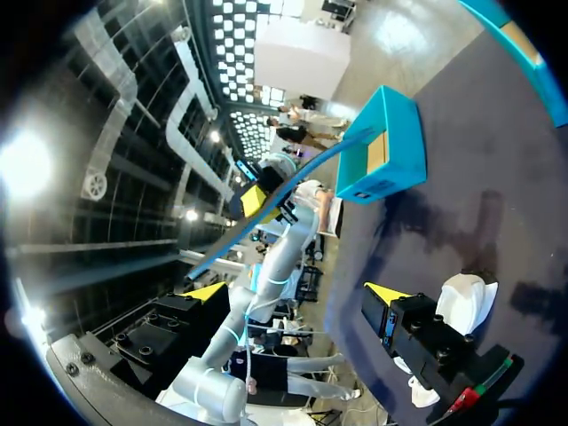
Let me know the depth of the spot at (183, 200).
550.5 cm.
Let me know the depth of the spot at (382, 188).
54.0 cm.
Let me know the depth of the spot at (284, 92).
561.5 cm.
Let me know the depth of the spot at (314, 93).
521.9 cm.
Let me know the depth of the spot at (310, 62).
398.3 cm.
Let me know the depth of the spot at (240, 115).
654.4 cm.
